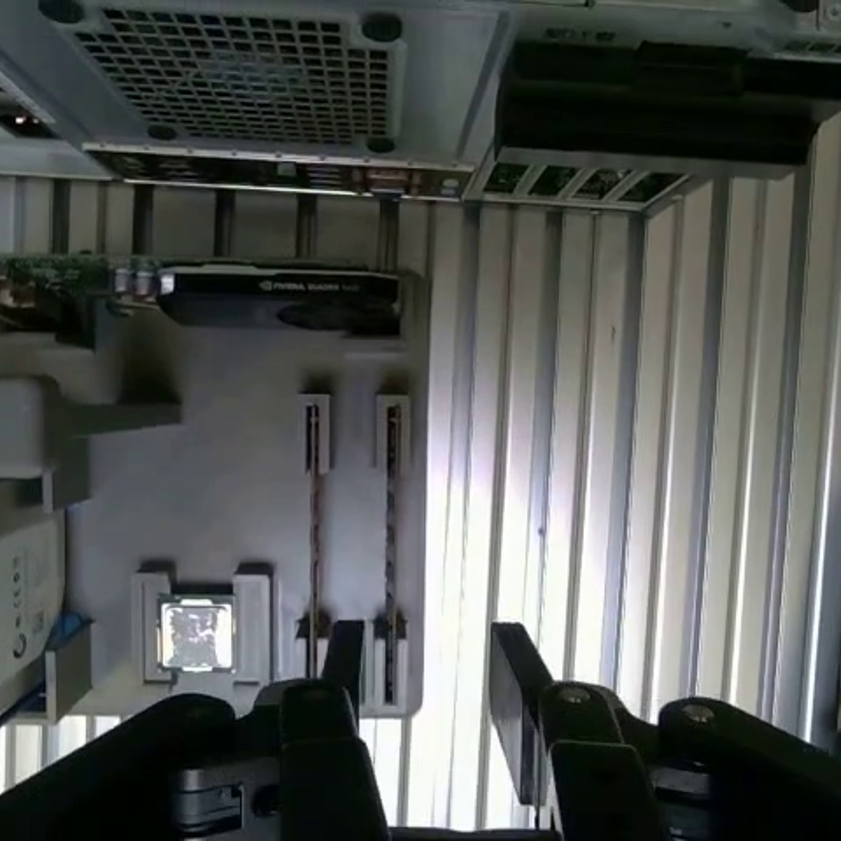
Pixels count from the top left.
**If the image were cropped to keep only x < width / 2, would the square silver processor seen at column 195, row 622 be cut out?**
No.

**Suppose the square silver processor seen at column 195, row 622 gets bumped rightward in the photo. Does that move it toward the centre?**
Yes.

